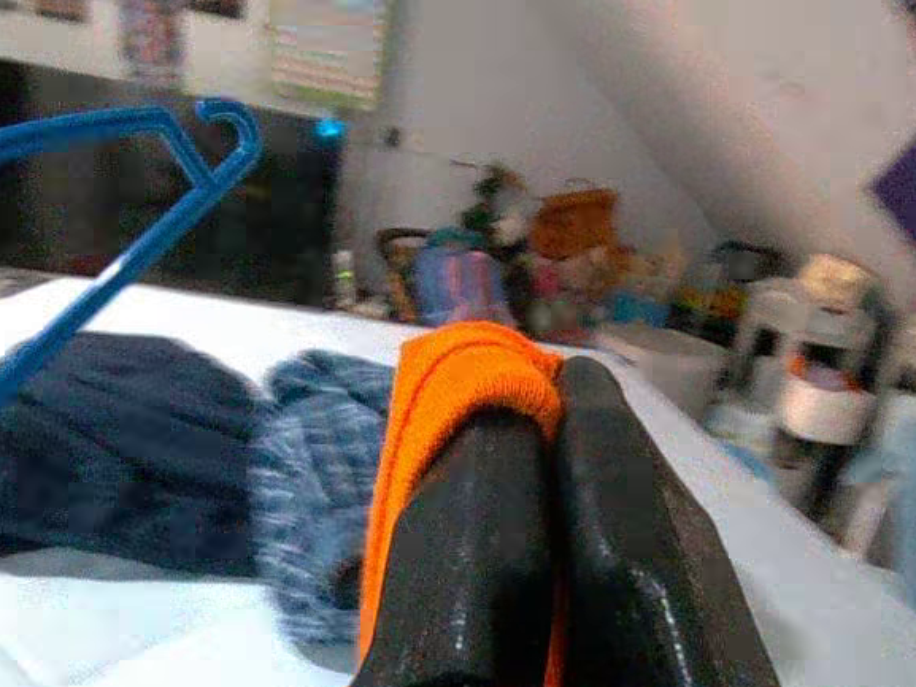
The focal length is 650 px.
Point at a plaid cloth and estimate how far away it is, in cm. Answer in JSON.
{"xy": [318, 445], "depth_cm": 33.7}
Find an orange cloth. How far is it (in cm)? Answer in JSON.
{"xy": [465, 368], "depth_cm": 7.8}
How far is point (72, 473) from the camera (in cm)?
34.5
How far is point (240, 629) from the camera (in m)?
0.309
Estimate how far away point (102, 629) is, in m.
0.295
